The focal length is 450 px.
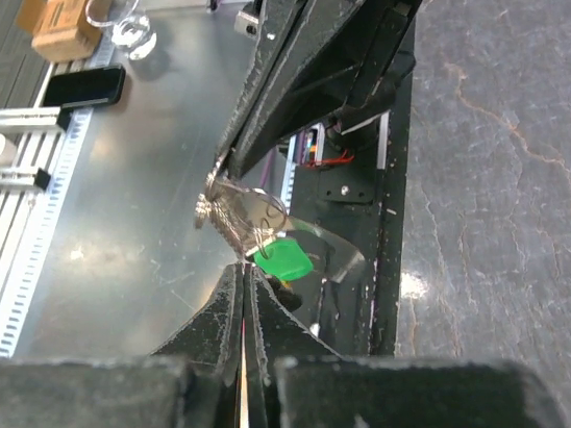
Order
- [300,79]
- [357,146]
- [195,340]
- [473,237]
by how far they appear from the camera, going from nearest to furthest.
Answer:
[195,340] < [300,79] < [473,237] < [357,146]

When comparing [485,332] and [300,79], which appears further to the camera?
[485,332]

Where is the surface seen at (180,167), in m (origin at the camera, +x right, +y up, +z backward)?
(-0.152, 0.068, -0.642)

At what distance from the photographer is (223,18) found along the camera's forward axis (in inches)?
29.07

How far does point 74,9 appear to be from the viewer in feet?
2.412

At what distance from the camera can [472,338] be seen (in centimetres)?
49.1

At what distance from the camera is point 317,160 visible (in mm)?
596

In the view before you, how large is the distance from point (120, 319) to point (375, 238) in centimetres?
34.1

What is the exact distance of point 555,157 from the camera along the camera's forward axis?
0.550 metres

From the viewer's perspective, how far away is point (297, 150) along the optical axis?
616mm

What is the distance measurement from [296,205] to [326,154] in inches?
3.09

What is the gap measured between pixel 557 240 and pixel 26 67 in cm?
218.7

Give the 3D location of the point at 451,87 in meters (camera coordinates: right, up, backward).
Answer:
(0.217, 0.166, -0.611)

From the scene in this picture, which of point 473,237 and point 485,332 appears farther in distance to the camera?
point 473,237

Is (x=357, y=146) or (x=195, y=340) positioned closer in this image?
(x=195, y=340)

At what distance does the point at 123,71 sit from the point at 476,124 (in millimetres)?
538

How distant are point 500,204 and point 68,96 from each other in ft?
2.182

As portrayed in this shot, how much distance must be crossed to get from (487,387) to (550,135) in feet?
2.020

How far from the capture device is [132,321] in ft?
1.852

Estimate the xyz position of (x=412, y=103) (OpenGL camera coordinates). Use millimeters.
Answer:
(166, 146, -613)

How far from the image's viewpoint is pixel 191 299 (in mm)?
562

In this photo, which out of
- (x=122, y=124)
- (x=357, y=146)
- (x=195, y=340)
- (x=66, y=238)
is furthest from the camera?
(x=122, y=124)

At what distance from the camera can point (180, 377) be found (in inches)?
1.49
